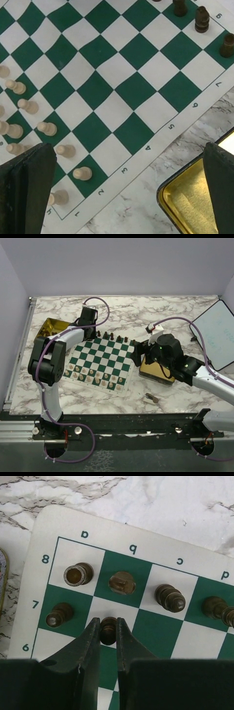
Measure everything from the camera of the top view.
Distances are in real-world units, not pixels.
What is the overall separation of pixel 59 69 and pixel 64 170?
132mm

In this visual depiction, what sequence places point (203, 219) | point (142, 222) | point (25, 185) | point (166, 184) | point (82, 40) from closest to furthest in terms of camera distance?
point (25, 185)
point (166, 184)
point (203, 219)
point (142, 222)
point (82, 40)

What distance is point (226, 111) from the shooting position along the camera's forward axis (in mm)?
308

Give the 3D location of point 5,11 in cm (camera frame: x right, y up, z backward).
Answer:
(-16.2, 15.4, -42.0)

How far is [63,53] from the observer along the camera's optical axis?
37.8cm

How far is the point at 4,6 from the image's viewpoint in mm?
423

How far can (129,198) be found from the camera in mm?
318

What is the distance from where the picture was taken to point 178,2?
0.322m

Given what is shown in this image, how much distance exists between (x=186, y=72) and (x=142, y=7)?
108 millimetres

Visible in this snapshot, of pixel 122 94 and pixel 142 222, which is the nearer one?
pixel 142 222

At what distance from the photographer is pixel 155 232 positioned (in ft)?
0.993

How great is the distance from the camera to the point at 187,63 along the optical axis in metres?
0.330

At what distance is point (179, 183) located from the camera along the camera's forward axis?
0.976 ft

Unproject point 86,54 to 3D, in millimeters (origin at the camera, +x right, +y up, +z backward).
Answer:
(-40, 81, -368)

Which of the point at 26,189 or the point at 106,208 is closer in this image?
the point at 26,189

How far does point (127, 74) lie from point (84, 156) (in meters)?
0.113

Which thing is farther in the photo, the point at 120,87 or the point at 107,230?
the point at 120,87

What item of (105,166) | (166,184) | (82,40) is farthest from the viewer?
(82,40)

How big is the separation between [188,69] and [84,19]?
0.158 metres

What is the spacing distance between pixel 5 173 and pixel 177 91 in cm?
25.4

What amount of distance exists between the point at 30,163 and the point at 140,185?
0.215 meters

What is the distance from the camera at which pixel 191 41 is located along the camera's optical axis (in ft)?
1.099

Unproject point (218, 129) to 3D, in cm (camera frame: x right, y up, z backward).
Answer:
(11.4, -1.4, -30.6)
